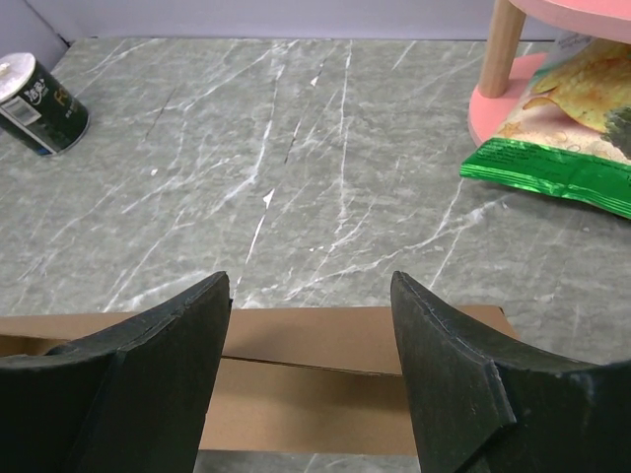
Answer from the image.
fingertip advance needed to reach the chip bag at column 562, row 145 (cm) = 18.3
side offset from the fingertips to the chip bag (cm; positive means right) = 20.4
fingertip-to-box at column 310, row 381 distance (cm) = 6.2
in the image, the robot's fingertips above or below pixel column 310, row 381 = above
